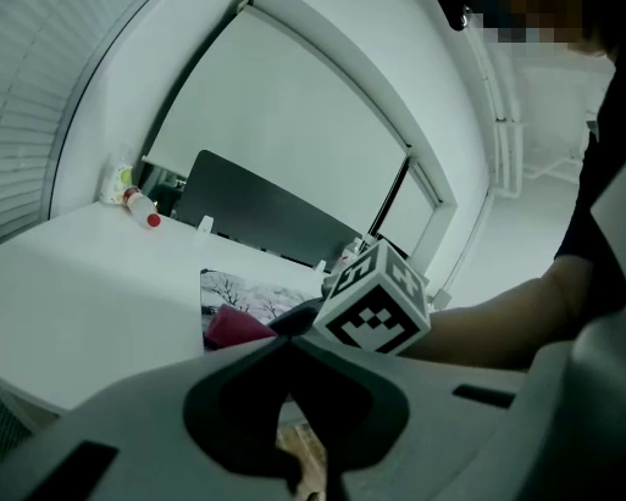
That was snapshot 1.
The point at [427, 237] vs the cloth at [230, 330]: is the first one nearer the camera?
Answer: No.
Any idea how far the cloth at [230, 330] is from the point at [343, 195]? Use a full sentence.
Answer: As the crow flies, the cloth at [230, 330] to the point at [343, 195] is 96.8 centimeters.
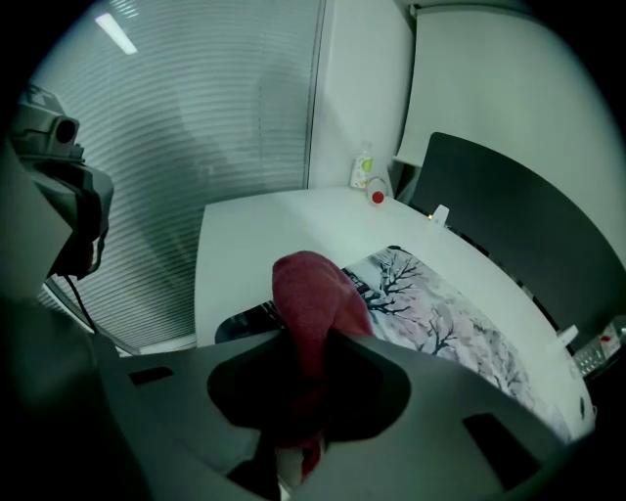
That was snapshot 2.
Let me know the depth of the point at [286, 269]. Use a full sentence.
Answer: The point at [286, 269] lies at roughly 11.6 centimeters from the camera.
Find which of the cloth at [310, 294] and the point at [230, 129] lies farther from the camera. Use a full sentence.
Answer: Of the pair the cloth at [310, 294] and the point at [230, 129], the one farther out is the point at [230, 129].
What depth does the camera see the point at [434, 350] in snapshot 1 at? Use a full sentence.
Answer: The point at [434, 350] in snapshot 1 lies at roughly 14.1 centimeters from the camera.
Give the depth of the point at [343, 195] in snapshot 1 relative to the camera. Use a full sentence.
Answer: The point at [343, 195] in snapshot 1 is at a depth of 102.8 centimeters.
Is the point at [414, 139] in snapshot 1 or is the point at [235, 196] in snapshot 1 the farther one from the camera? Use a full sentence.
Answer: Comparing how far the point at [414, 139] in snapshot 1 and the point at [235, 196] in snapshot 1 are from the camera, the farther is the point at [414, 139] in snapshot 1.
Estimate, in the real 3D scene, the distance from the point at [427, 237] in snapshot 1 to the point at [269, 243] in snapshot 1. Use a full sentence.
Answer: The 3D distance between the point at [427, 237] in snapshot 1 and the point at [269, 243] in snapshot 1 comes to 169.3 centimeters.
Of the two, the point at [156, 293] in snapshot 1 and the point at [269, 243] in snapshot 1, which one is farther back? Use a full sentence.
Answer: Of the point at [156, 293] in snapshot 1 and the point at [269, 243] in snapshot 1, the one farther from the camera is the point at [269, 243] in snapshot 1.
